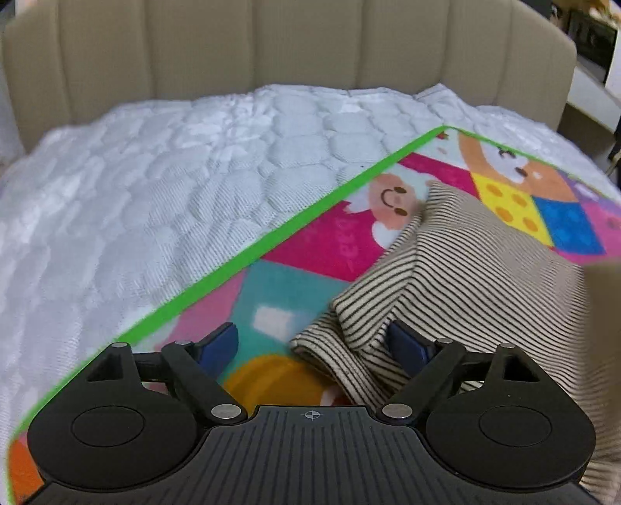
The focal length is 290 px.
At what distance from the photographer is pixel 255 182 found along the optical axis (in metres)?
0.259

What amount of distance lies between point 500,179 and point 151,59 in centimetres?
55.6

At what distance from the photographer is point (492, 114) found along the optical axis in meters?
0.499

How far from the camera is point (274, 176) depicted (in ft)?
0.875

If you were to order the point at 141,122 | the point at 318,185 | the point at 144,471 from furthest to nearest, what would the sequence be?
1. the point at 141,122
2. the point at 318,185
3. the point at 144,471

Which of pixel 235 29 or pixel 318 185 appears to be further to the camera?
pixel 235 29

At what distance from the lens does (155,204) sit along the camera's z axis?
23.2cm

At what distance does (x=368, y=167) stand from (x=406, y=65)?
1.102 feet

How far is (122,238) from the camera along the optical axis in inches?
8.02

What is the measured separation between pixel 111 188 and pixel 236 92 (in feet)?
0.959

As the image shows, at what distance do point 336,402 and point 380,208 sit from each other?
0.160 metres

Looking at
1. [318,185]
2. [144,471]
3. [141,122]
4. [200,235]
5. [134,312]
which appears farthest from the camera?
[141,122]

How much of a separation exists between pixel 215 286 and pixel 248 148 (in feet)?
0.607

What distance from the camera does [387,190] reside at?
25.4 centimetres

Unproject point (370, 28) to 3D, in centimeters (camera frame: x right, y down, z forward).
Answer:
(9.9, -40.0, 38.5)

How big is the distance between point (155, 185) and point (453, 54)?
0.581 metres

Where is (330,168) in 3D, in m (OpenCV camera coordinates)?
(0.017, -0.089, 0.281)

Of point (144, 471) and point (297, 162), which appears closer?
point (144, 471)

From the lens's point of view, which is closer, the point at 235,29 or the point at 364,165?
the point at 364,165

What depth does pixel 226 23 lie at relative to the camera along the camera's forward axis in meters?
0.338

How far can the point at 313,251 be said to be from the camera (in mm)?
204

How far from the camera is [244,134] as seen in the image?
32.1 centimetres

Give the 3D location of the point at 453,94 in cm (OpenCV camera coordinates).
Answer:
(27.0, -31.2, 44.7)
